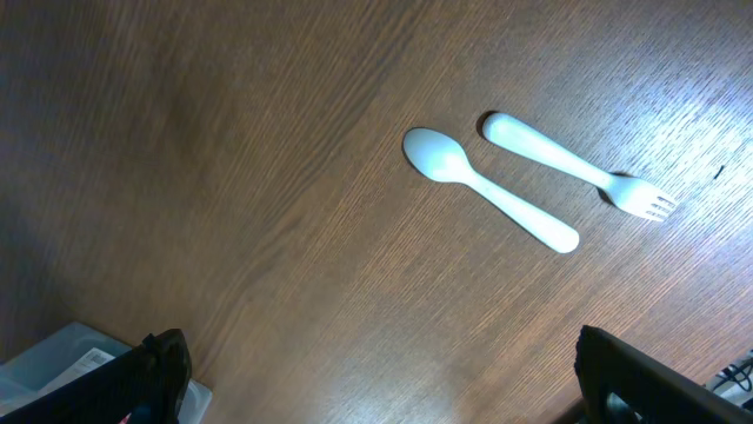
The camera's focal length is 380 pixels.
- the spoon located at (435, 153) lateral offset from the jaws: Right by 4 centimetres
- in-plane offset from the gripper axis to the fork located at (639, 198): Right by 19 centimetres, down by 4 centimetres
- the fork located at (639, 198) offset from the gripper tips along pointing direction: 19 centimetres
